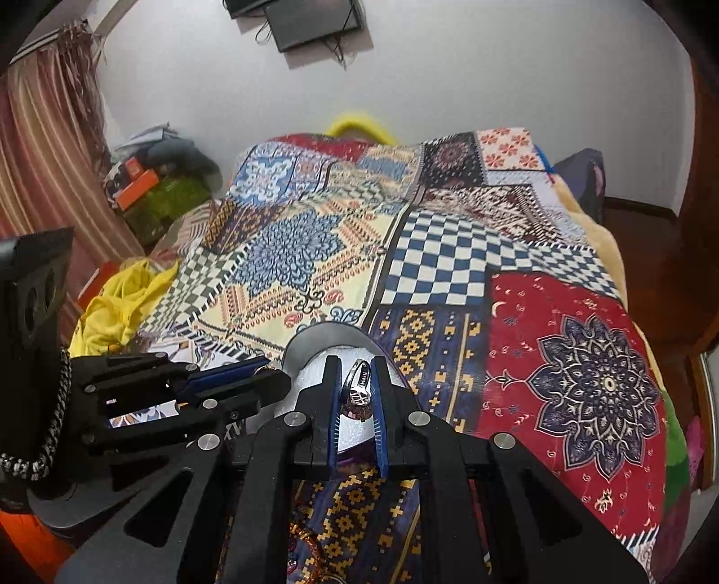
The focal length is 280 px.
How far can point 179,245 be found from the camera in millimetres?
922

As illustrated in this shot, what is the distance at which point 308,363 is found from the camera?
18.5 centimetres

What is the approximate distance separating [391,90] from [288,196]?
917 mm

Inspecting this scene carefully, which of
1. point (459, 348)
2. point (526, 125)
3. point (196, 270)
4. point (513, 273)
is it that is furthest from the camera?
point (526, 125)

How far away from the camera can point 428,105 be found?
990 millimetres

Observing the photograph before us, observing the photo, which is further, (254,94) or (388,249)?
(254,94)

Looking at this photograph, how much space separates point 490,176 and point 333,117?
100.1 cm

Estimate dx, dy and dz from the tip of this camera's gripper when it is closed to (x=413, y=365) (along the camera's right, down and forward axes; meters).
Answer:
(0.041, 0.009, 0.050)

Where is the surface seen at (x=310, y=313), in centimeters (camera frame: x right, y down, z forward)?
(-3.4, 1.4, 23.4)

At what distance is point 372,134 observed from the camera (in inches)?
45.04

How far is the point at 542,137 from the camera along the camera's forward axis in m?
0.91

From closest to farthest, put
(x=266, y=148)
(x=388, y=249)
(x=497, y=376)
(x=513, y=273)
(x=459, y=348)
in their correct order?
(x=497, y=376) → (x=459, y=348) → (x=513, y=273) → (x=388, y=249) → (x=266, y=148)

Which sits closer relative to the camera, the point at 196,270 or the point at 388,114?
the point at 196,270

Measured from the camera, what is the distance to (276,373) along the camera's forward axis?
13.9 cm

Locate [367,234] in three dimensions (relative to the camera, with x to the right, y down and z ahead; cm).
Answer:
(1.7, -6.2, 27.0)

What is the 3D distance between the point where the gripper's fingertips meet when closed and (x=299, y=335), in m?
0.07

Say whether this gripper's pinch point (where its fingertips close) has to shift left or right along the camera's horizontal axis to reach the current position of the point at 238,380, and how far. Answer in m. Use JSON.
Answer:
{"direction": "left", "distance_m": 0.061}

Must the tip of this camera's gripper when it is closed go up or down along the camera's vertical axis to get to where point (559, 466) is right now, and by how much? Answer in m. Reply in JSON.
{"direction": "down", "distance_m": 0.054}

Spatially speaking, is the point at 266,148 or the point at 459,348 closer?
the point at 459,348

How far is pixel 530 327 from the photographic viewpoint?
0.532 ft

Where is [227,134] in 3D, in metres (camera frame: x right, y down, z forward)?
(-0.701, -0.927, 1.271)

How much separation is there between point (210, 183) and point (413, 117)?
4.269 ft

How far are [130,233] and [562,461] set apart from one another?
207.4 centimetres

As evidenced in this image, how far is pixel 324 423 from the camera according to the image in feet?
0.26

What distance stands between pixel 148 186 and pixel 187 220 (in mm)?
510

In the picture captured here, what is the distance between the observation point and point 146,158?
1.09 m
